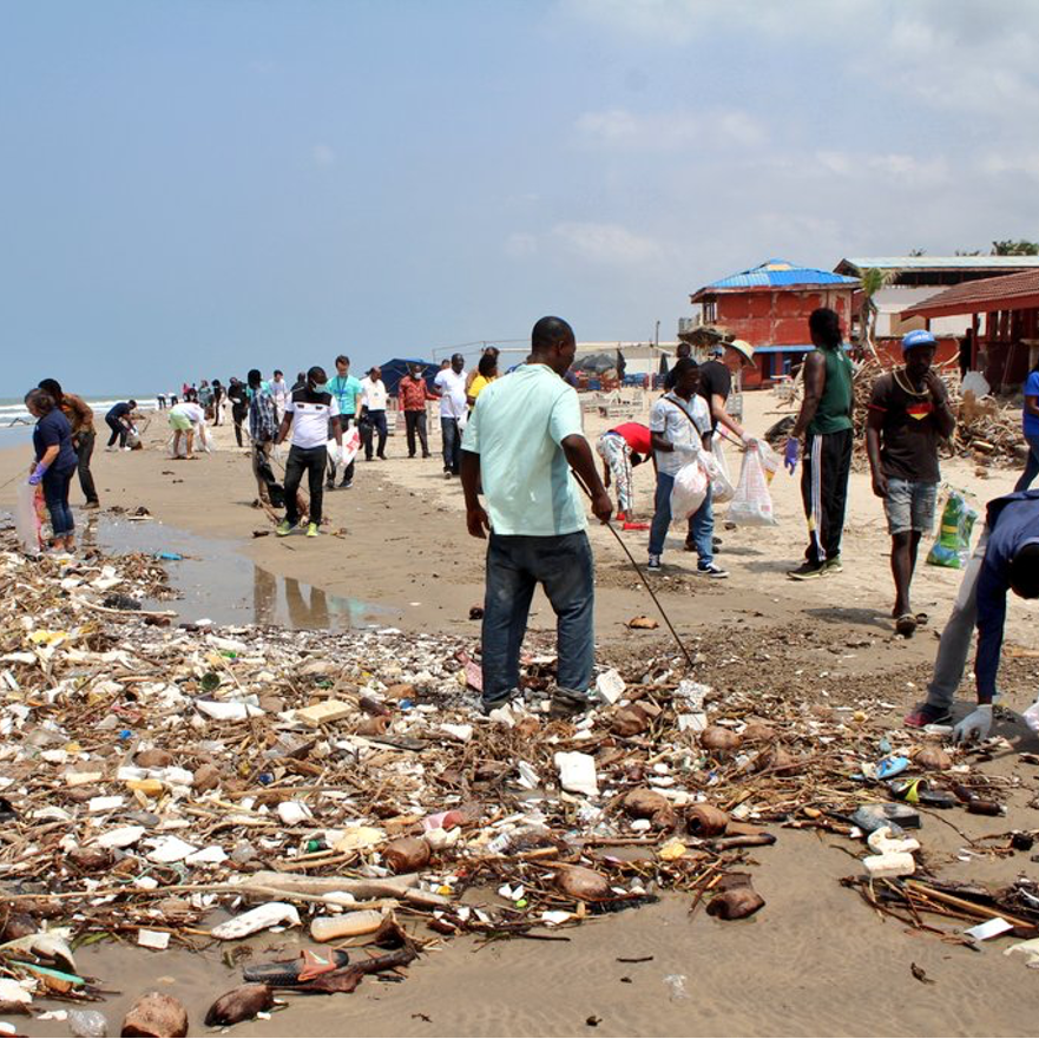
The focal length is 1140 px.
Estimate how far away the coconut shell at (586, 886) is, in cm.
357.4
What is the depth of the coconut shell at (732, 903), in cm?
344.5
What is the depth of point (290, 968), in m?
3.15
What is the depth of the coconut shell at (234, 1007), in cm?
296.9
